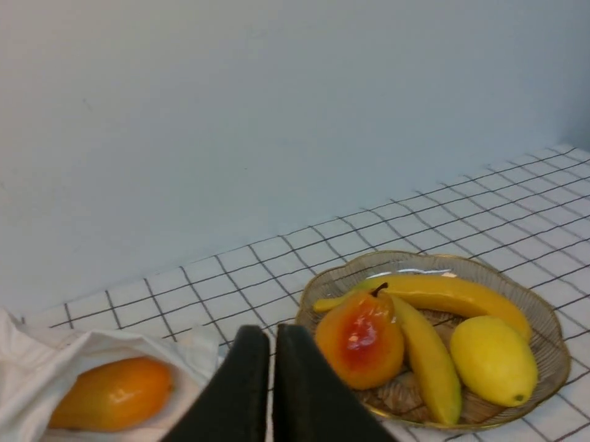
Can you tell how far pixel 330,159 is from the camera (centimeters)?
74.2
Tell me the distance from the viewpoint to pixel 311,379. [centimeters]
9.1
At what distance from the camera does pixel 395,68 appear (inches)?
28.4
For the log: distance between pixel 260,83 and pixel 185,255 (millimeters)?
232
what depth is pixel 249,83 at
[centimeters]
62.3
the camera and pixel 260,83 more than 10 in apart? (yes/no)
Yes
